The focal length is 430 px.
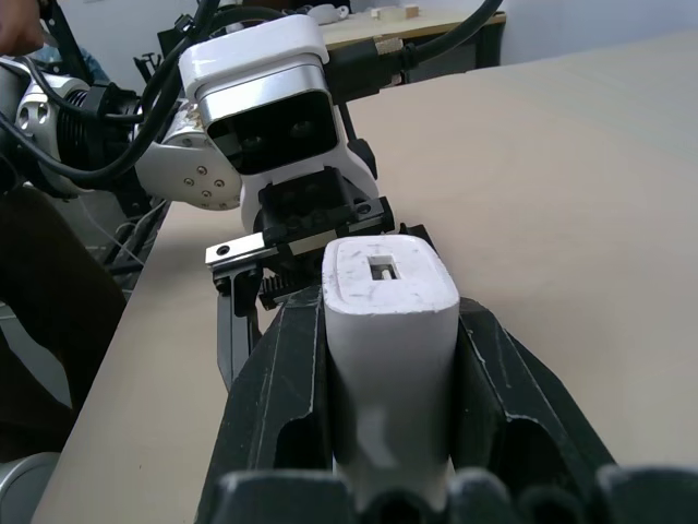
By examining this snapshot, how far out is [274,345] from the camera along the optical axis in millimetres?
69

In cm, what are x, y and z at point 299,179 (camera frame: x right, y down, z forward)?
(-1.7, -3.3, 17.4)

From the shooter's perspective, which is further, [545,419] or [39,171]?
[39,171]

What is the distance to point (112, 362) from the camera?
0.219 metres

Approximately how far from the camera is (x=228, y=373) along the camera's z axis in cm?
13.0

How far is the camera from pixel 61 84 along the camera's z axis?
0.803ft

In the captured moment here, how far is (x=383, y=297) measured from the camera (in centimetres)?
6.7

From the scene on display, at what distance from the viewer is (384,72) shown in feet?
0.477

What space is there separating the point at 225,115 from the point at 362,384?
92 mm

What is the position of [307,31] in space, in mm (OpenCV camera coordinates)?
(-10, -66, 123)

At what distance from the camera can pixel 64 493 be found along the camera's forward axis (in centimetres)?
16.3

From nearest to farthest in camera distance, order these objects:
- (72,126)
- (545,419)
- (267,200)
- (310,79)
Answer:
(545,419)
(310,79)
(267,200)
(72,126)

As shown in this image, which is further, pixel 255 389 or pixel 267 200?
pixel 267 200

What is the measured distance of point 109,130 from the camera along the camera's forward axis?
235 millimetres

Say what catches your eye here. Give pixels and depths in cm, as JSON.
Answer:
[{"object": "white charger", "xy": [382, 274], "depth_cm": 7.8}]

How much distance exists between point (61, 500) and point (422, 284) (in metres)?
0.172

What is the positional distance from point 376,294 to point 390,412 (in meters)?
0.019

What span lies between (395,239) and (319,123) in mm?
72
